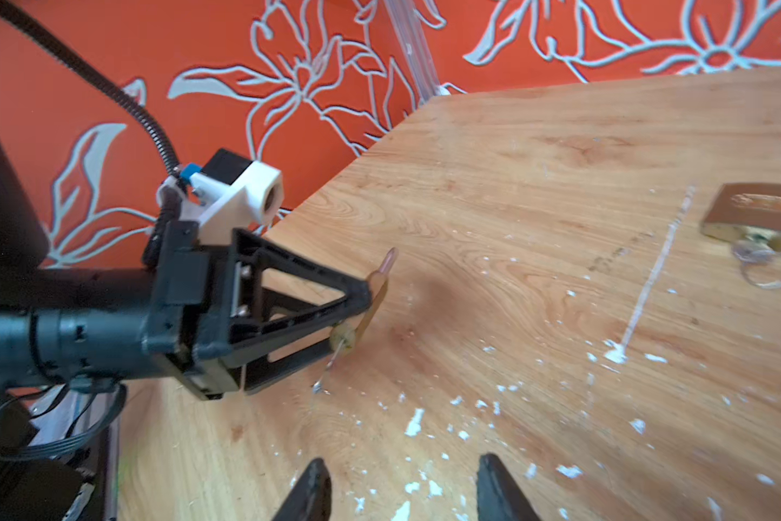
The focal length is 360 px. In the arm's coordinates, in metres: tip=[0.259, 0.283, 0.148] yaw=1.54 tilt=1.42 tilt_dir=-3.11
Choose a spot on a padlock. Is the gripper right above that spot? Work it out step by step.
Padlock: pixel (771, 215)
Spot straight below the gripper: below the image
Offset right in the image: about 0.214 m
Offset up in the image: about 0.160 m
Image right, in the arm's axes = (cos(yaw), sin(yaw)) = (cos(1.54), sin(1.54)) = (0.031, 1.000)
Image up, in the arm's axes = (-sin(yaw), cos(yaw)) = (-1.000, 0.031)
Move = offset right * image right + offset up * image up = 0.214 * (0.031, 1.000) + 0.160 * (-1.000, 0.031) = (-0.153, 0.219) m
Target = tip + move = (0.259, 0.283) + (-0.153, 0.219) = (0.106, 0.502) m
Length of the move = sqrt((-0.153)^2 + 0.219^2) = 0.267 m
Lined up (within 0.02 m)? 0.267 >= 0.02, so no
